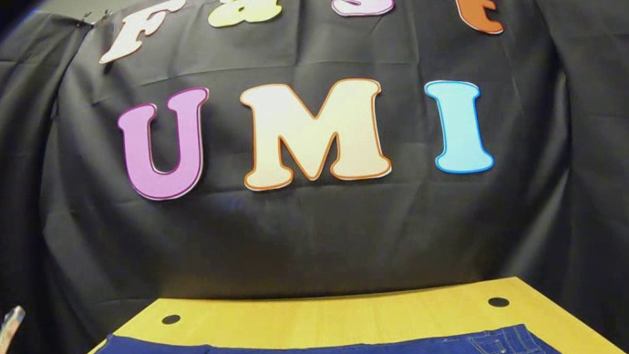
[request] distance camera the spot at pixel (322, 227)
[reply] 760 mm.
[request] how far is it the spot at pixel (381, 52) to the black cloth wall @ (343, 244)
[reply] 642 mm.
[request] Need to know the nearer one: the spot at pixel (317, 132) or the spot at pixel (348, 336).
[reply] The spot at pixel (348, 336).
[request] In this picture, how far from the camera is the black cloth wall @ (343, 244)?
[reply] 755 mm.
